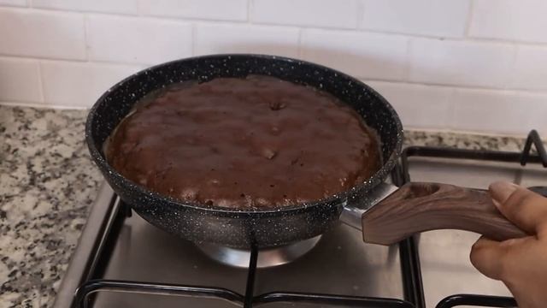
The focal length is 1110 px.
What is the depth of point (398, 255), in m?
0.945
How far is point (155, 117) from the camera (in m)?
0.944
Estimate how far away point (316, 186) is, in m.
0.863
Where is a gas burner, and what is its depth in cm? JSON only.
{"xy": [262, 256], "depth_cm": 92.1}
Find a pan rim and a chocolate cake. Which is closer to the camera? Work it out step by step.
Pan rim: at (226, 210), depth ~ 81.5 cm
Chocolate cake: at (244, 143), depth ~ 91.2 cm
Depths: 81.5 < 91.2
Answer: pan rim
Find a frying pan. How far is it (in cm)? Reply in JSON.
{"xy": [308, 215], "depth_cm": 83.1}
